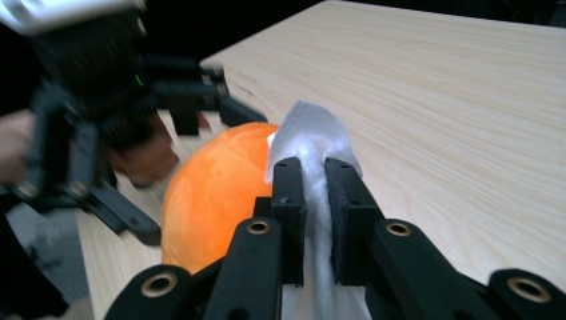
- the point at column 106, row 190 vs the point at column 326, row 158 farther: the point at column 106, row 190
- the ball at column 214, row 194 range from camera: 104 millimeters
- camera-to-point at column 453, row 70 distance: 357 millimeters
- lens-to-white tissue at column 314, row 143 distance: 118 millimeters
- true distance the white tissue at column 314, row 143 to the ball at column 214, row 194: 44 millimeters
